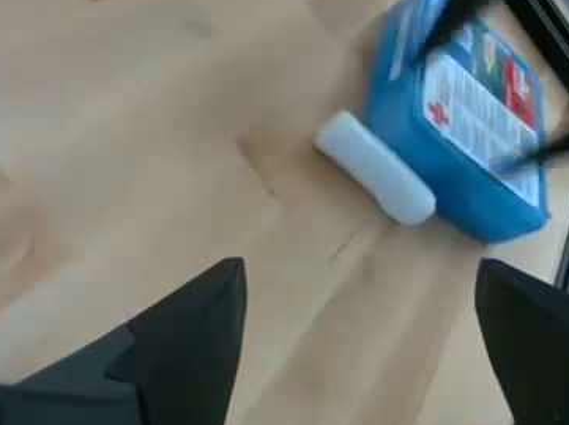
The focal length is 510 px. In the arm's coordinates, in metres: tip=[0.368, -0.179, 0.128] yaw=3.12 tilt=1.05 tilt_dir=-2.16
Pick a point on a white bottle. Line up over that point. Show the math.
White bottle: pixel (349, 142)
Spot straight below the gripper: (109, 358)
Gap right in the image ≈ 0.100 m
Gap up in the image ≈ 0.126 m
Image right, in the arm's axes = (cos(yaw), sin(yaw)) = (cos(3.12), sin(3.12)) = (-1.000, 0.022)
Image up, in the arm's axes = (-sin(yaw), cos(yaw)) = (-0.022, -1.000)
Move = gap right × image right + gap up × image up = 0.100 × (-1.000, 0.022) + 0.126 × (-0.022, -1.000) = (-0.103, -0.124) m
Target = tip + move = (0.368, -0.179) + (-0.103, -0.124) = (0.265, -0.303) m
Distance to move = √((-0.103)² + (-0.124)²) = 0.161 m
Lined up already (within 0.02 m)? 0.161 ≥ 0.02, so no
